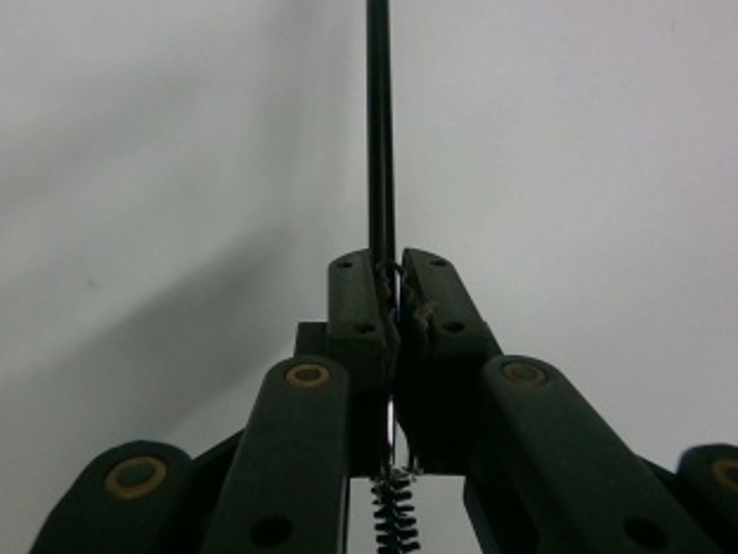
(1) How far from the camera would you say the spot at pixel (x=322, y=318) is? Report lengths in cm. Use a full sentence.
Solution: The spot at pixel (x=322, y=318) is at a depth of 14.9 centimetres.
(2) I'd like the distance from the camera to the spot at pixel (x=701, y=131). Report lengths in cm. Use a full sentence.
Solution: Measured from the camera, the spot at pixel (x=701, y=131) is 19.6 centimetres away.
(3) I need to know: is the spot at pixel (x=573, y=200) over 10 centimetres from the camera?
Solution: Yes
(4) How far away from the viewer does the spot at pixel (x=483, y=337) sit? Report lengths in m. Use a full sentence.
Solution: The spot at pixel (x=483, y=337) has a depth from the camera of 0.080 metres.
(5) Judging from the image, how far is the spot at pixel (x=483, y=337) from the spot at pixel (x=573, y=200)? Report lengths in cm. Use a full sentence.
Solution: The distance of the spot at pixel (x=483, y=337) from the spot at pixel (x=573, y=200) is about 11.6 centimetres.
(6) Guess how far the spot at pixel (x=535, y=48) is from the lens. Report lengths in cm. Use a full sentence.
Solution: Seen from the camera, the spot at pixel (x=535, y=48) lies at a depth of 17.9 centimetres.
